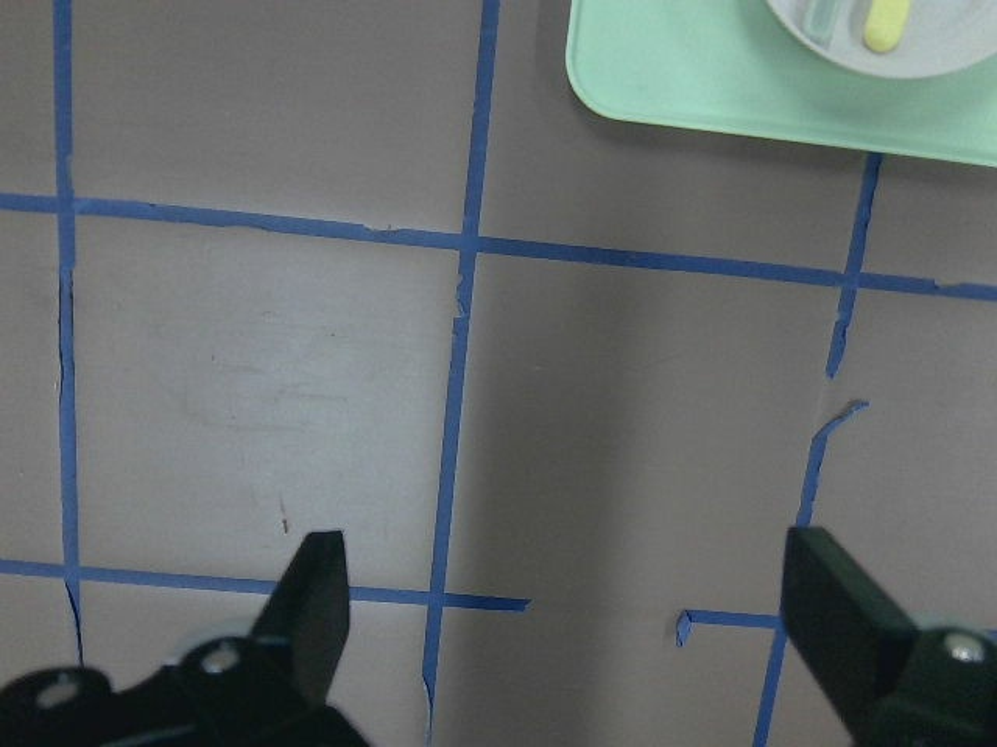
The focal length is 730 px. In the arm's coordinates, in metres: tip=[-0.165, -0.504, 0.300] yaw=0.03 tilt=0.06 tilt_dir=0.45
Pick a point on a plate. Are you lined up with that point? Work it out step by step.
Plate: at (951, 35)
Where the gripper would land: (512, 346)
Gap right in the picture ≈ 0.255 m
Gap up in the picture ≈ 0.177 m
Picture right, in the arm's axes = (cos(yaw), sin(yaw)) = (cos(0.03), sin(0.03)) = (1.000, 0.030)
Picture up, in the arm's axes = (-sin(yaw), cos(yaw)) = (-0.030, 1.000)
Move = gap right · picture right + gap up · picture up = 0.255 · (1.000, 0.030) + 0.177 · (-0.030, 1.000) = (0.250, 0.185) m
New position = tip + move = (-0.165, -0.504) + (0.250, 0.185) = (0.085, -0.319) m
Length of the move = √(0.250² + 0.185²) = 0.311 m
Lined up (within 0.02 m)? 0.311 ≥ 0.02, so no
